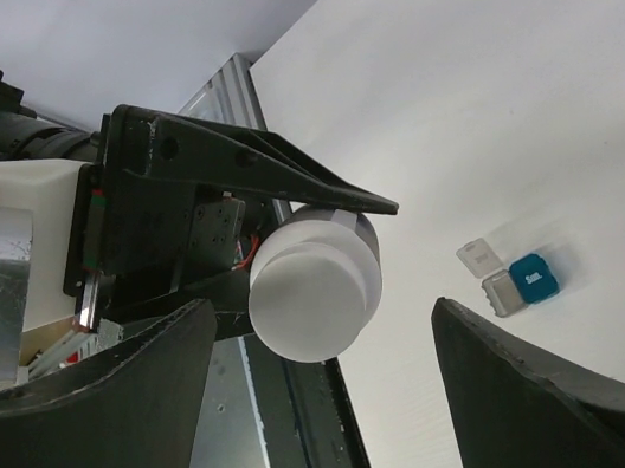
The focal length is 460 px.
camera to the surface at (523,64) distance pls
467 millimetres

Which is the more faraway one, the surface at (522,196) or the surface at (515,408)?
The surface at (522,196)

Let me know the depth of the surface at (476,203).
465 millimetres

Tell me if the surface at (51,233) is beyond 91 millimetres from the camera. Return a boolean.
True

